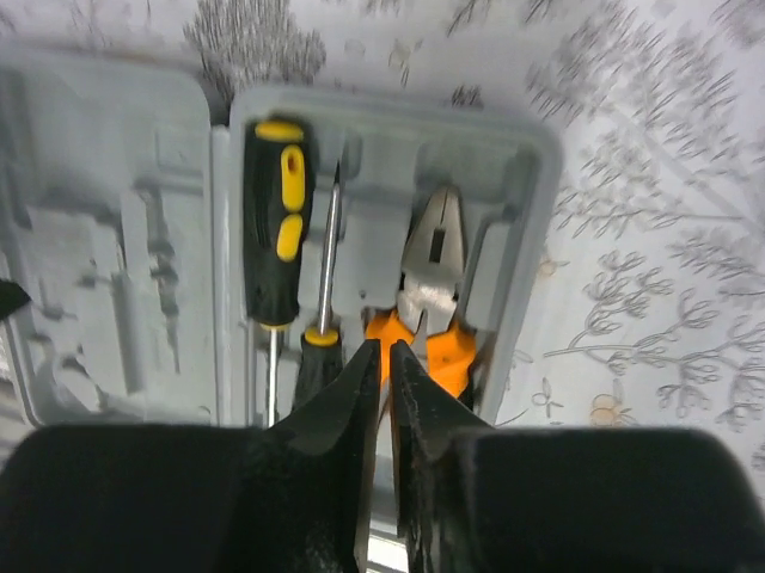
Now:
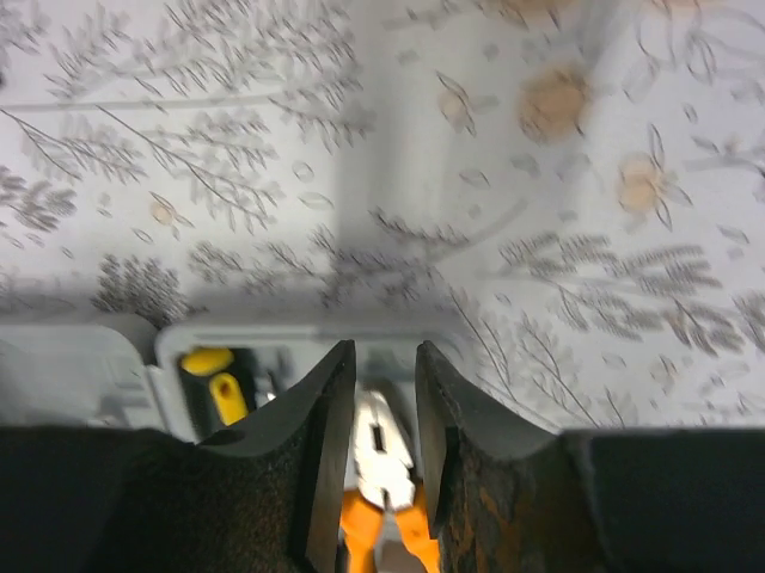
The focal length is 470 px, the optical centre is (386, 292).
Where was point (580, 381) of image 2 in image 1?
[733, 118]
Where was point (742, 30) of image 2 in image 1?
out of view
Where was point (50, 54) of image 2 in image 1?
out of view
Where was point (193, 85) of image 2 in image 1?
out of view
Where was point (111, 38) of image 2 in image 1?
out of view
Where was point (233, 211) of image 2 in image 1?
out of view
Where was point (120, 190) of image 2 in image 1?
out of view
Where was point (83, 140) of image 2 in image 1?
out of view
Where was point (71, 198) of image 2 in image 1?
out of view
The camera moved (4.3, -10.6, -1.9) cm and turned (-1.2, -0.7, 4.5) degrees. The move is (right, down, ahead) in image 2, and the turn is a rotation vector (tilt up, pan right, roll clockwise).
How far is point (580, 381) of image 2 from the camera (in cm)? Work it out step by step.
Same point in image 1: (733, 118)
Lens distortion: small
Corrected for the turn = (733, 118) rotated by (1.2, 0.7, -4.5) degrees = (730, 78)
Disparity in y = 78 - 381 = -303 px
Pixels from centre = 78 - 292 = -214 px
Depth = (focal length × move down - pixels from centre × move ahead) / disparity = (470 × (-10.6) - (-214) × (-1.9)) / (-303) = (-4982 - 406.6) / (-303) = -5388.6 / (-303) = 17.8 cm
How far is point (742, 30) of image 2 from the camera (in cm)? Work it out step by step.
Same point in image 1: out of view, so can't triangulate
Depth by eye ≈ 12.4 cm
